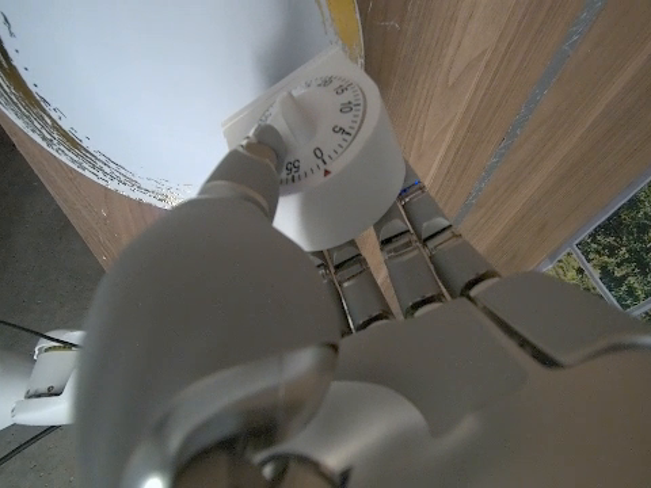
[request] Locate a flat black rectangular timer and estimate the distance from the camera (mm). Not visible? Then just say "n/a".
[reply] n/a
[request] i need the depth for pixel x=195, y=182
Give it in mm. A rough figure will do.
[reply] 316 millimeters
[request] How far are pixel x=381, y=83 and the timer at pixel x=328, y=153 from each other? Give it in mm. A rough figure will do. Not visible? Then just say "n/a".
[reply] 182 millimeters
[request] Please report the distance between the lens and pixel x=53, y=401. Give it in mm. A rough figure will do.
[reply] 311 millimeters
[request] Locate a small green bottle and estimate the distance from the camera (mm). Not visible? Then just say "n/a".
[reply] n/a
